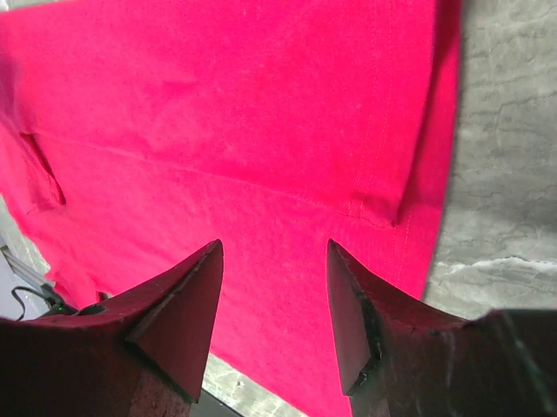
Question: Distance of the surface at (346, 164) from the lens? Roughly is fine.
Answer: Approx. 176 mm.

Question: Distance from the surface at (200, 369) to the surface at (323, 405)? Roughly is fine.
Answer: Approx. 232 mm.

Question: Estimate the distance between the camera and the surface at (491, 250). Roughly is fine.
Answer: Approx. 158 mm.

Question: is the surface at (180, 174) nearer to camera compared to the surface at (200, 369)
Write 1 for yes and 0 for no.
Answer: 0

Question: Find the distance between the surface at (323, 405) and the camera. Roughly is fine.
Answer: Approx. 301 mm.

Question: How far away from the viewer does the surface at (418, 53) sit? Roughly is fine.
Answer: Approx. 135 mm.

